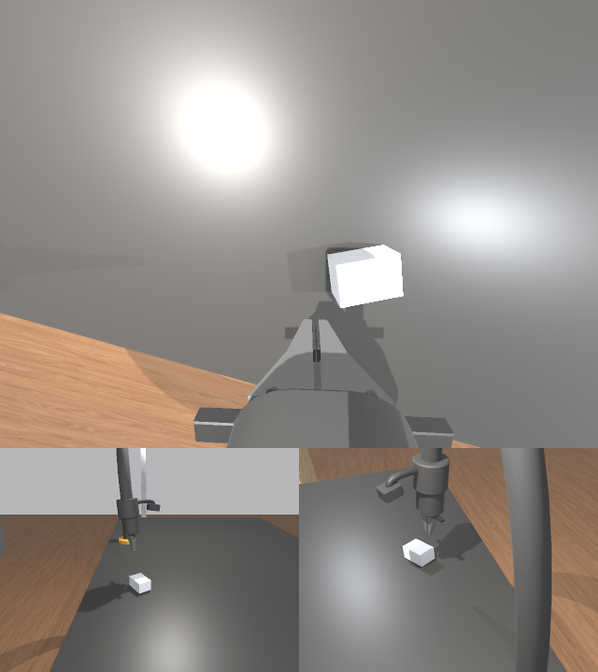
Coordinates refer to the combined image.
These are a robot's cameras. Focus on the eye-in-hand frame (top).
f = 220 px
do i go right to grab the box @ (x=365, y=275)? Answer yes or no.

yes

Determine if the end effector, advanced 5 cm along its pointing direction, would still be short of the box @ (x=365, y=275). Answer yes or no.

yes

